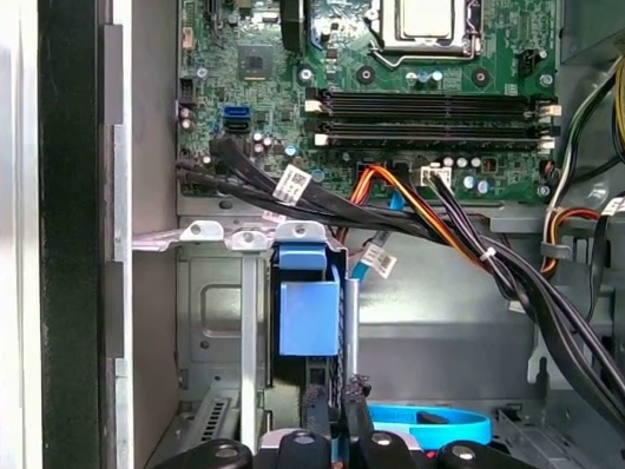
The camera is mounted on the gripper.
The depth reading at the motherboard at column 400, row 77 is 30.0 cm.
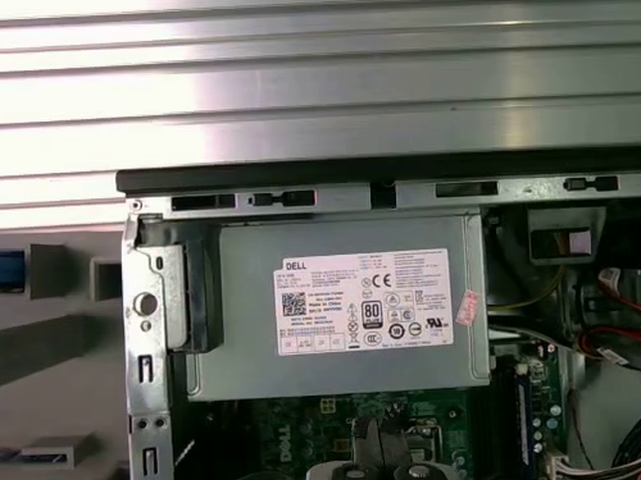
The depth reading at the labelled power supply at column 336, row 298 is 22.3 cm.
